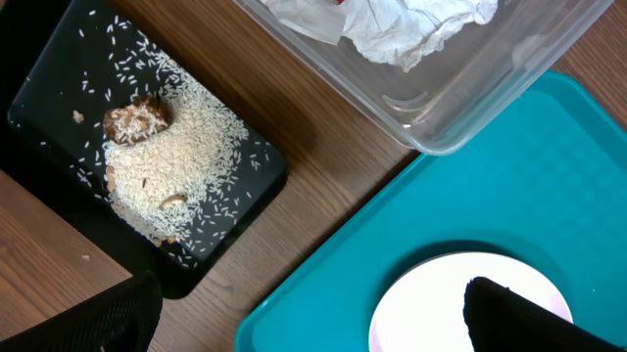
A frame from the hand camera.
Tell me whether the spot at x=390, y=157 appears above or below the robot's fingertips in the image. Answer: Above.
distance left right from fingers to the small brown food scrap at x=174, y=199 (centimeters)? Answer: 14.1 left
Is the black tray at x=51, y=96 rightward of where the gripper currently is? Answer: No.
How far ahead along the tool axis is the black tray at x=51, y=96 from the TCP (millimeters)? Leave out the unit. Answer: 245
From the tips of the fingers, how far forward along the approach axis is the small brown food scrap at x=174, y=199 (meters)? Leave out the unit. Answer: 0.207
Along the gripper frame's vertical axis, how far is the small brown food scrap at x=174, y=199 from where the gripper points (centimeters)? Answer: 9.0 down
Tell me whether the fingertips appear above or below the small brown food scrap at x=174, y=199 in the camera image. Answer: Below.
